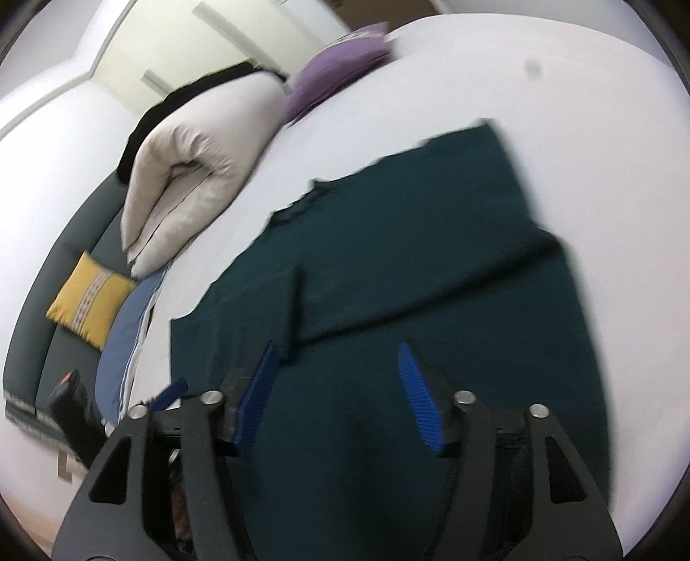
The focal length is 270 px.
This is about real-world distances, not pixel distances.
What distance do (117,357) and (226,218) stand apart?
71.4cm

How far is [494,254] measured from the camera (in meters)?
0.150

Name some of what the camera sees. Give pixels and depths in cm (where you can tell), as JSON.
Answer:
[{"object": "sweater", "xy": [410, 259], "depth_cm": 19.8}, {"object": "blue cloth", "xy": [125, 337], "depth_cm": 77.7}, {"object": "yellow cushion", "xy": [89, 300]}, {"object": "grey sofa", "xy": [39, 311]}]

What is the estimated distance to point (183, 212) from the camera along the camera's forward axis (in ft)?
2.460

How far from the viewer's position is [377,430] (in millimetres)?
144

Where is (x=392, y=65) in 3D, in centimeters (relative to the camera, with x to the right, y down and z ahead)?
(14.2, -55.1, 52.7)

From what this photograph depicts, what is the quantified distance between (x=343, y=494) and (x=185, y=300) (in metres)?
0.582

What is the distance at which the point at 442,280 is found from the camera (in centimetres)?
16.9

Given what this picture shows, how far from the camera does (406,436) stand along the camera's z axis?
13.2 centimetres

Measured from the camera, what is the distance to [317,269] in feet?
0.894

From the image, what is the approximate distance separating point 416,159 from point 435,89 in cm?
20.0

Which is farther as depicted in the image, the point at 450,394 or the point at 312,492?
the point at 312,492

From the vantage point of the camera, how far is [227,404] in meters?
0.071

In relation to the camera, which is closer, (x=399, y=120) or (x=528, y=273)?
(x=528, y=273)

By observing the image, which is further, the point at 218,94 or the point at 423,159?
the point at 218,94

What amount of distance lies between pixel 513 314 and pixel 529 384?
0.041m

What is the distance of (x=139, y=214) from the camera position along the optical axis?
0.805 meters

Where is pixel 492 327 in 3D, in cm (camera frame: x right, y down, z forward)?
(8.7, 2.9, 13.0)
